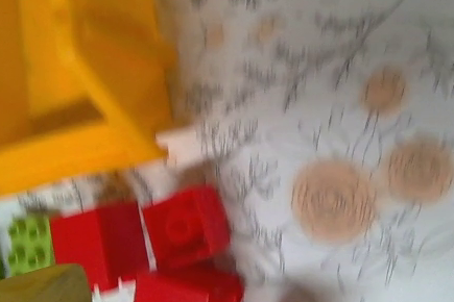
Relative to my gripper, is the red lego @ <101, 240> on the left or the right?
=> The answer is left.
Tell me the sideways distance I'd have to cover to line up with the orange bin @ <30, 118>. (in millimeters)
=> Looks like 150 millimetres to the left.
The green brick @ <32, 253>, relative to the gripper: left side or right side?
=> Left, judging by the image.
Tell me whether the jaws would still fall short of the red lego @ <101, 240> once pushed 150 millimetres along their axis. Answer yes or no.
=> No.
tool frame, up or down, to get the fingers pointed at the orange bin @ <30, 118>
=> In the gripper frame, the vertical direction toward the orange bin @ <30, 118> is down.
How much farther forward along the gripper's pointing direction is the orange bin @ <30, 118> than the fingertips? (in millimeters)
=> 161 millimetres in the pointing direction.
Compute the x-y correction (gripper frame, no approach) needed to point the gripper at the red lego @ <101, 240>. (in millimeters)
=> The alignment correction needed for the red lego @ <101, 240> in the end effector's frame is 83 millimetres to the left and 61 millimetres down.
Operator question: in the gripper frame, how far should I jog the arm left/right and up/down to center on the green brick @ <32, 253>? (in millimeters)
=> Move 139 millimetres to the left and 94 millimetres down.
